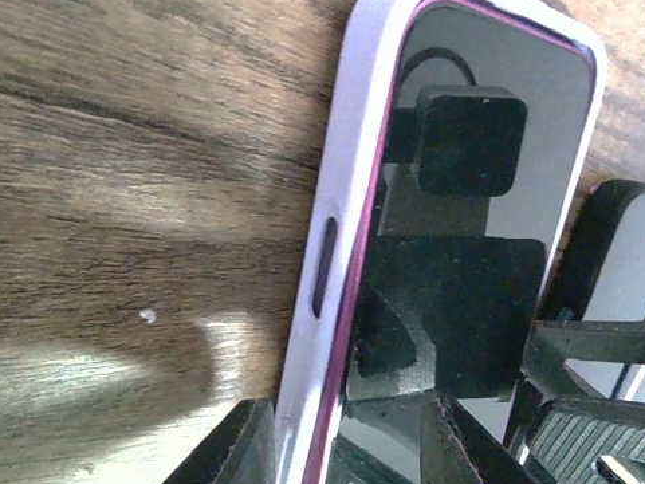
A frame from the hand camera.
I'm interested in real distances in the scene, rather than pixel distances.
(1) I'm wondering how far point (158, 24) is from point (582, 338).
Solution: 5.5 inches.
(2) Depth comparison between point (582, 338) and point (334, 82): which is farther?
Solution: Point (582, 338).
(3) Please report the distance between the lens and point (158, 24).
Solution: 2.8 inches.
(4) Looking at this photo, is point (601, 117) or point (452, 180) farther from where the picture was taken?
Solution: Point (601, 117).
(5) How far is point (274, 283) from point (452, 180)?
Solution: 1.6 inches.
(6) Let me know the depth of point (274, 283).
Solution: 3.9 inches.
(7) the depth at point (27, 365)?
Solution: 3.1 inches.
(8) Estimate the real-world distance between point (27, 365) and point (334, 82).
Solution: 2.6 inches.
